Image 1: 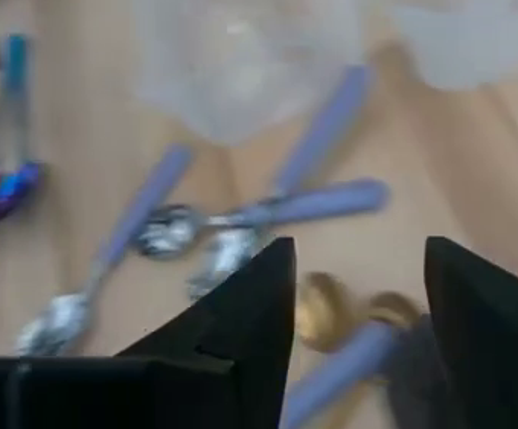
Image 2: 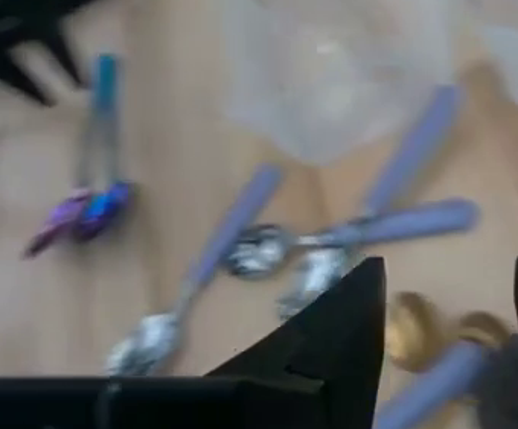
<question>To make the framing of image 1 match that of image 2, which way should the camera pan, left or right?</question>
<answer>Left.</answer>
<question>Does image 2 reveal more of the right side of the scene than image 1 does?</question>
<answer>No.</answer>
